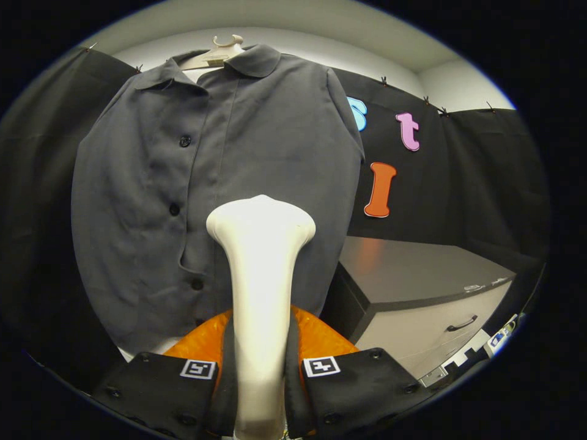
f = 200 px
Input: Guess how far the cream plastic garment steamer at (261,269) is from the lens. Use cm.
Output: Approx. 12.5 centimetres
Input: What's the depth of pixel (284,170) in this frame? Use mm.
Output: Approx. 244 millimetres
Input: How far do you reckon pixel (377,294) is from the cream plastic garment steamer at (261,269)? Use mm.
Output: Approx. 161 millimetres
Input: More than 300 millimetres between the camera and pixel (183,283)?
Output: No
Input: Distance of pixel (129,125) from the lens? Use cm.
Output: Approx. 19.3 centimetres
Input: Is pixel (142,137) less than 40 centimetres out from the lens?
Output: Yes
